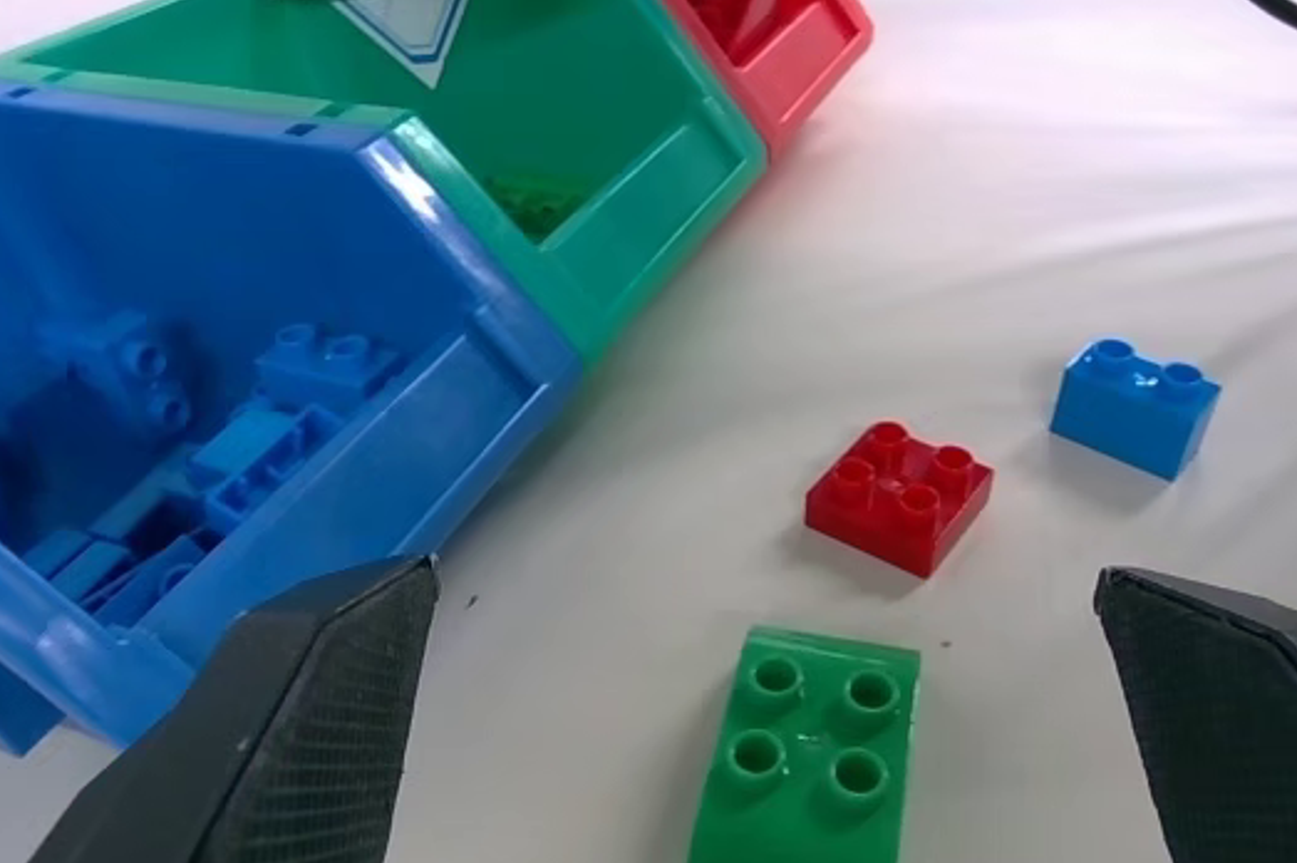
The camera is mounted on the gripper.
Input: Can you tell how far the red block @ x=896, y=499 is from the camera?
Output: 21.3 centimetres
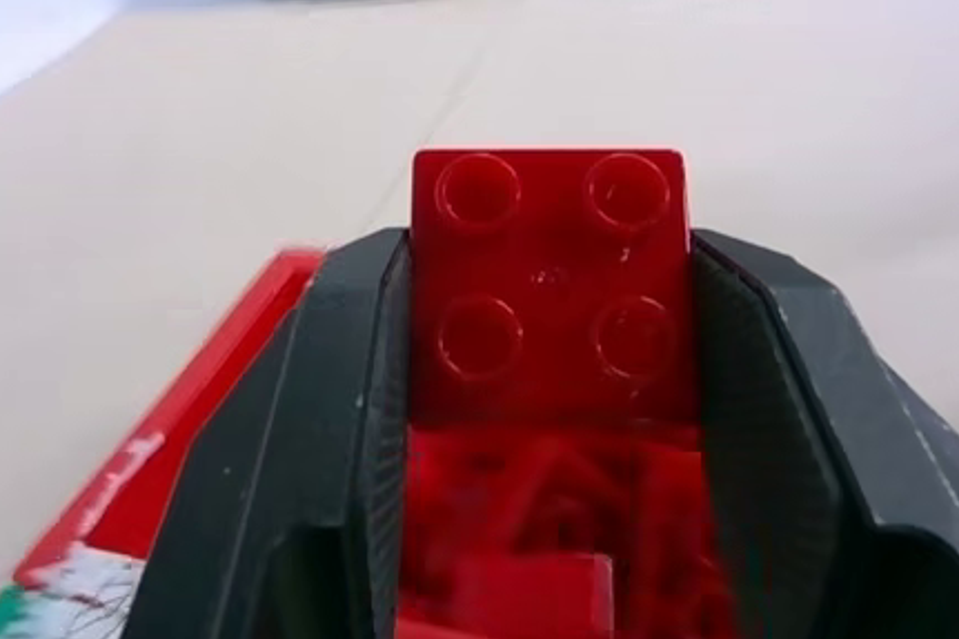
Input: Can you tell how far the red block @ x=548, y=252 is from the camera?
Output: 9.5 centimetres
